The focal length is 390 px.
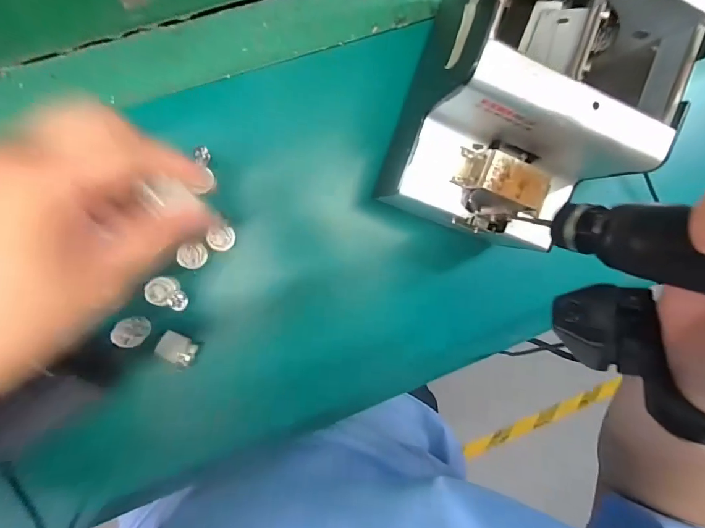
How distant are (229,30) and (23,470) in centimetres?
34.3

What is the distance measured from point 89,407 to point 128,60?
0.27 metres

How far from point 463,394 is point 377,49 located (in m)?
1.19

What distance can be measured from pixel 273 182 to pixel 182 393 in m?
0.21

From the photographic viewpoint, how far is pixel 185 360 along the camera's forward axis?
0.30 m

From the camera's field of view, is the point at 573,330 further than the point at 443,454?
No

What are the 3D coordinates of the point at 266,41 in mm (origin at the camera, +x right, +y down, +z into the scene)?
(-69, -180, 312)

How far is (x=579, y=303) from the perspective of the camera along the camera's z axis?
0.624 feet

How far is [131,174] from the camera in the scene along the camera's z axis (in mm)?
173

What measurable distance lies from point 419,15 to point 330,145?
0.429 feet

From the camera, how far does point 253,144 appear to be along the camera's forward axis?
337 mm

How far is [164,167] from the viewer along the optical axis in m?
0.19

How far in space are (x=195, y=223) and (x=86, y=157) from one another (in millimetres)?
65

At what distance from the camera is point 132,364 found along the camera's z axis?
1.040ft

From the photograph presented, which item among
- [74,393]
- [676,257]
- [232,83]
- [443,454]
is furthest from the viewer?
[443,454]

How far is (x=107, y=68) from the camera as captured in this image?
302 millimetres

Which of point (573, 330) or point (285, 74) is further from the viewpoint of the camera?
point (285, 74)

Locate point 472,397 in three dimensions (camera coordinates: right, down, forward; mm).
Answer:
(396, 438, 1265)

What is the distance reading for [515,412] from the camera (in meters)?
1.18

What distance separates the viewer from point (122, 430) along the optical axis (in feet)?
1.02

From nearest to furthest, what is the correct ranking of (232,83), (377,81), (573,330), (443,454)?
1. (573,330)
2. (232,83)
3. (377,81)
4. (443,454)

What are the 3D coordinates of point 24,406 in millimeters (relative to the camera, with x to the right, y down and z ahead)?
(-206, 89, 244)

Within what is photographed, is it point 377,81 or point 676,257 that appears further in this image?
point 377,81
